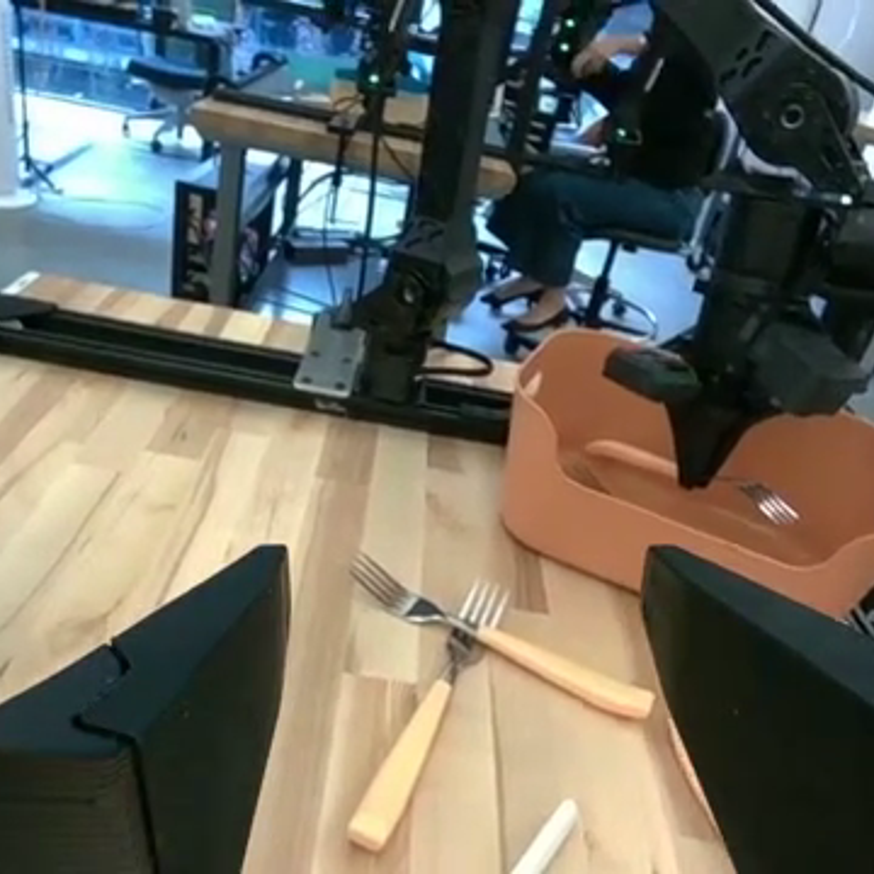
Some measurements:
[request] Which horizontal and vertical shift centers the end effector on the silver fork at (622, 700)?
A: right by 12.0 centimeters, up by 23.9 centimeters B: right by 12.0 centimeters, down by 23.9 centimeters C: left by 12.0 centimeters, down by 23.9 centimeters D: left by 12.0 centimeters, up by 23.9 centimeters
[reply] B: right by 12.0 centimeters, down by 23.9 centimeters
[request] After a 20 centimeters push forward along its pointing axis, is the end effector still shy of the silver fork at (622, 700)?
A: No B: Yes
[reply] B: Yes
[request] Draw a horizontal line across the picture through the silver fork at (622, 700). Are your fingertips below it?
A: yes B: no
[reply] B: no
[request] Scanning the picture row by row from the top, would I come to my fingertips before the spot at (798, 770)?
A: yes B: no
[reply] A: yes
